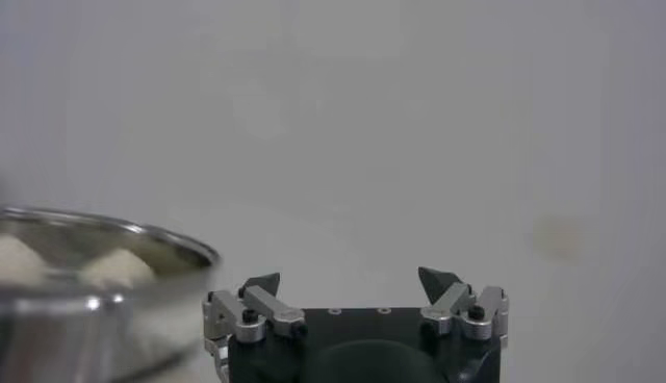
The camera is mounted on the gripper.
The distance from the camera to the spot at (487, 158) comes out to 0.560 m.
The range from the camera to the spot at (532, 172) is 0.545 m.
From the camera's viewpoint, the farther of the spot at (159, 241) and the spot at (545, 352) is the spot at (545, 352).
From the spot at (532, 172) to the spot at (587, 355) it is 0.288 m.
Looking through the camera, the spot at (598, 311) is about 0.512 m away.
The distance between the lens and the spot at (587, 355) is 0.511 m.
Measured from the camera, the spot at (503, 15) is 0.548 m away.
